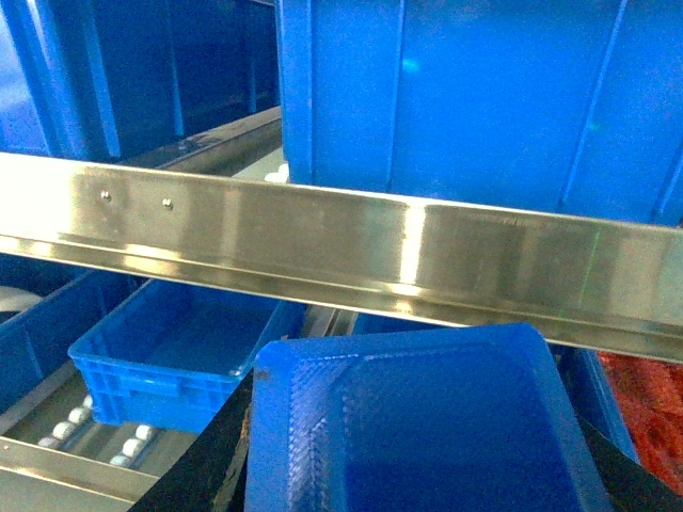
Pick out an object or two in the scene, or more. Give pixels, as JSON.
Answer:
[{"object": "shiny steel rail", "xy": [352, 240]}, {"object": "empty blue bin", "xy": [176, 346]}]

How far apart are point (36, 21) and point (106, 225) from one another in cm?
15.7

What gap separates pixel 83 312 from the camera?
93.1 centimetres

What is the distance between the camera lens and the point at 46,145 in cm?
36.3

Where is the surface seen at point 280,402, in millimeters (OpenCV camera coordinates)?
(-11, 21, 66)

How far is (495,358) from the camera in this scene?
68 mm

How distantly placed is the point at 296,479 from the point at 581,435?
0.138 ft

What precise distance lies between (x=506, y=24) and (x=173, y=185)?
10.21 inches

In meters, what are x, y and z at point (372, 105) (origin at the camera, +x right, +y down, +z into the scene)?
(0.016, -0.119, 0.316)

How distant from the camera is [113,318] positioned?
0.815 metres

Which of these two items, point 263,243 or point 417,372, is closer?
point 417,372

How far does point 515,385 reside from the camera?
6.6 centimetres

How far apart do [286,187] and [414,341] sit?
0.802 ft

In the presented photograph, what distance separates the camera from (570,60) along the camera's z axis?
276 mm

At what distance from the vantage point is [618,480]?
6.1 centimetres

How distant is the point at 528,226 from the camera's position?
0.277 metres

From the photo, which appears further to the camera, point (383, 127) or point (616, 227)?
point (383, 127)

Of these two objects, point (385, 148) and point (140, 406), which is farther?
point (140, 406)
